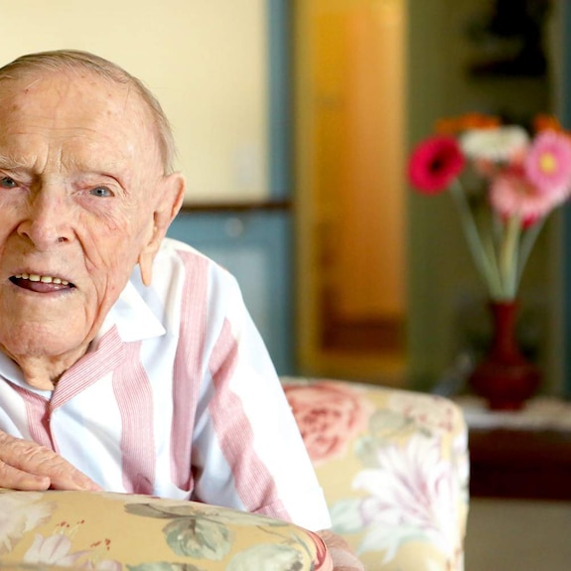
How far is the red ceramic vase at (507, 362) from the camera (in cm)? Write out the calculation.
Edge pixels: (517, 304), (489, 407)
Real size ≈ 26.7 cm
Size in pixels = √((517 − 489)² + (407 − 304)²) = 107 px
Focal length ≈ 1060 px
Depth = focal length × real size ÷ size in pixels = 1060 × 26.7 ÷ 107 = 264.5 cm
